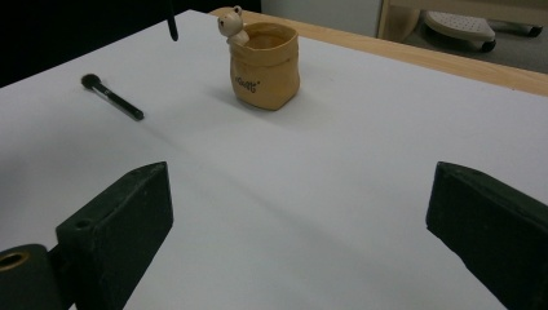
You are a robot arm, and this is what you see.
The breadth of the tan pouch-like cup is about 8 cm.
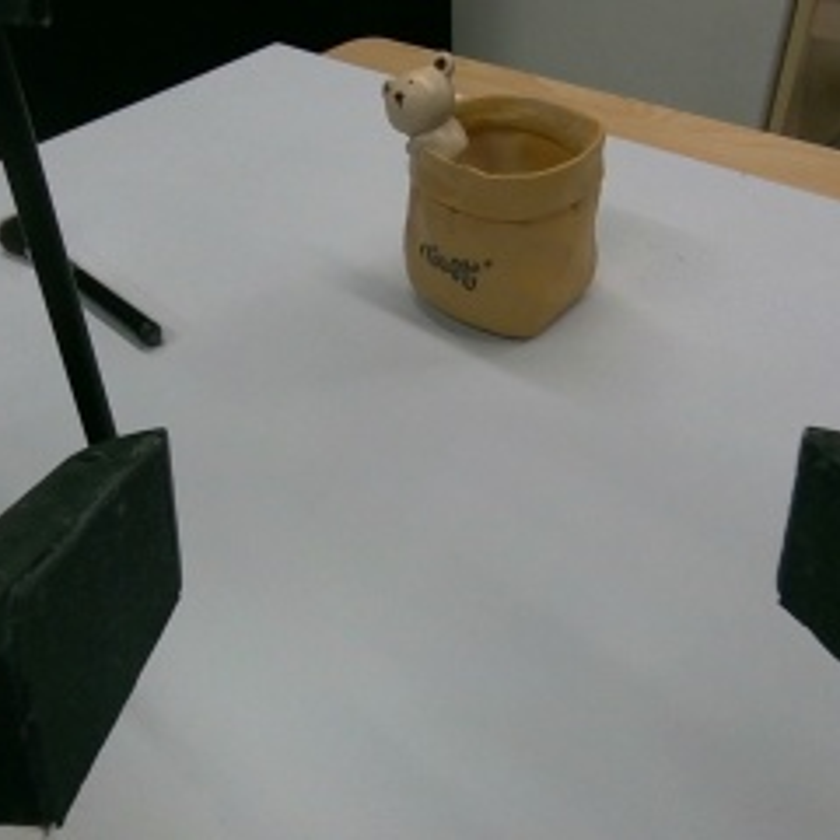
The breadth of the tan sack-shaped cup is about 7 cm.
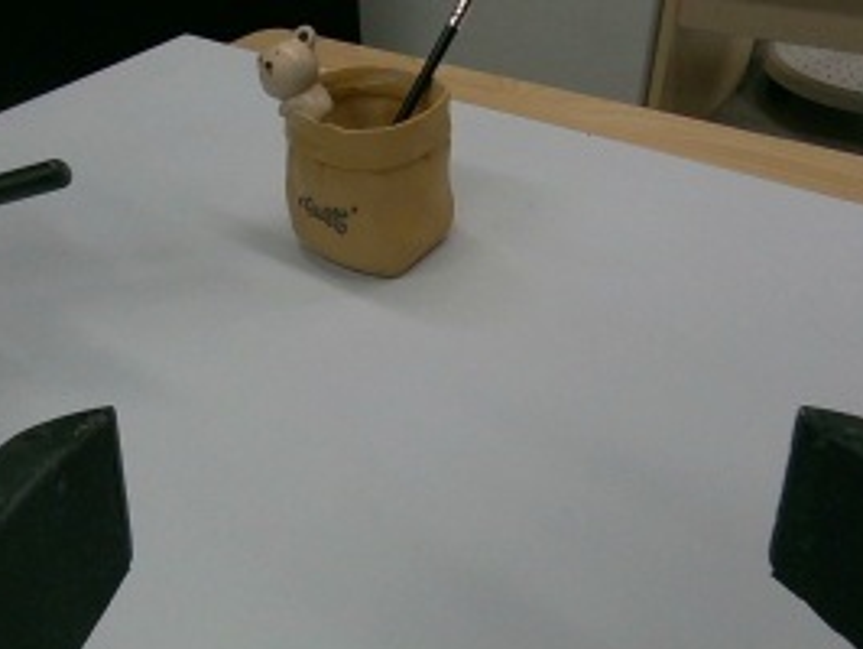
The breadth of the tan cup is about 8 cm.
